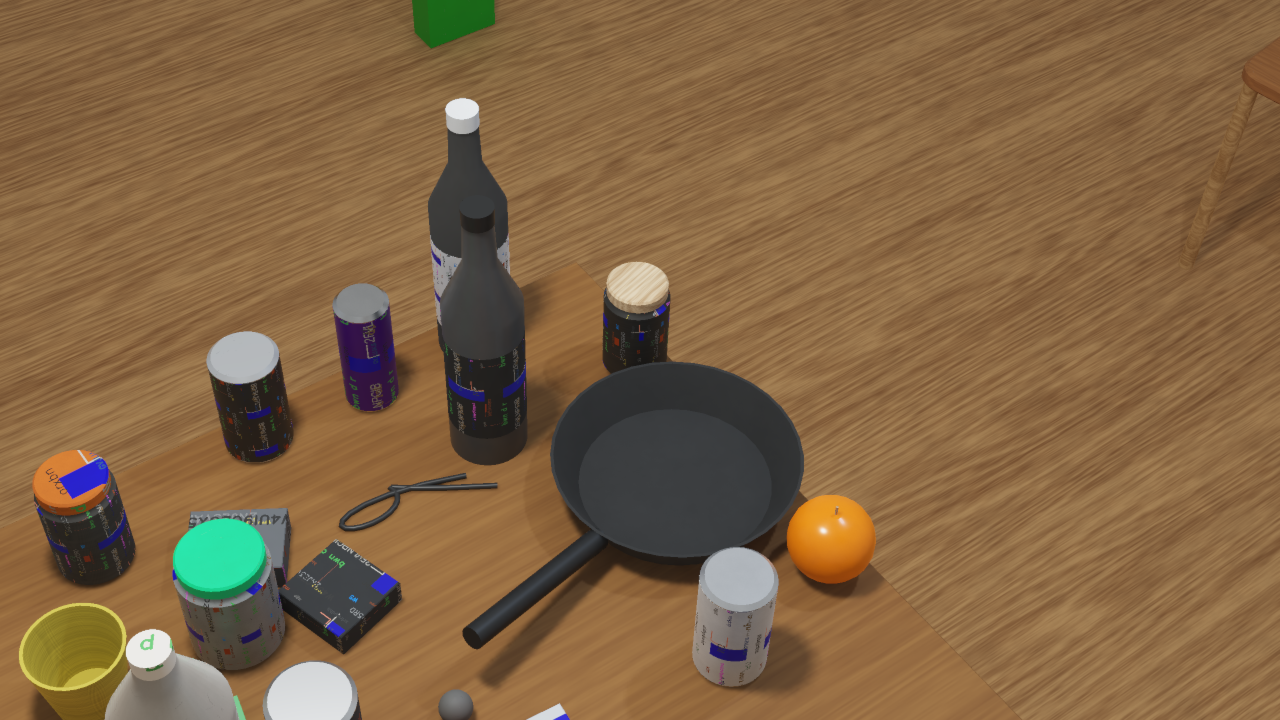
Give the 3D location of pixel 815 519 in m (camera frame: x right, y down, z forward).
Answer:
(0.157, 0.143, 1.514)

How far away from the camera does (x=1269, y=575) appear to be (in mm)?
2729

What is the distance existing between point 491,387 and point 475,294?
0.108 metres

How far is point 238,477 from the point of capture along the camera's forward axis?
63.65 inches

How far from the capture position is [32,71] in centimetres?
351.7

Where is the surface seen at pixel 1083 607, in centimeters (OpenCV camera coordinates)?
(70.2, 39.2, 267.5)

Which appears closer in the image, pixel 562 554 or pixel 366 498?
pixel 562 554

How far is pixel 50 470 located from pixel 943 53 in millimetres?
2598

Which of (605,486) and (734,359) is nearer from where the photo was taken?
(605,486)

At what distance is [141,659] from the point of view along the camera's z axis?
1.114m

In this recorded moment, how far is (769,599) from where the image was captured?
1.395 m

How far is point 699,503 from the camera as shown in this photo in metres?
1.607

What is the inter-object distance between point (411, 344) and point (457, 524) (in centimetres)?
24.0

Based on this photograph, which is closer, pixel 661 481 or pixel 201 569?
pixel 201 569

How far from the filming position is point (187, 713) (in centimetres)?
114.3

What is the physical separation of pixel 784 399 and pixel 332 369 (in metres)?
0.796

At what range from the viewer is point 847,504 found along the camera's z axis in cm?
152.6
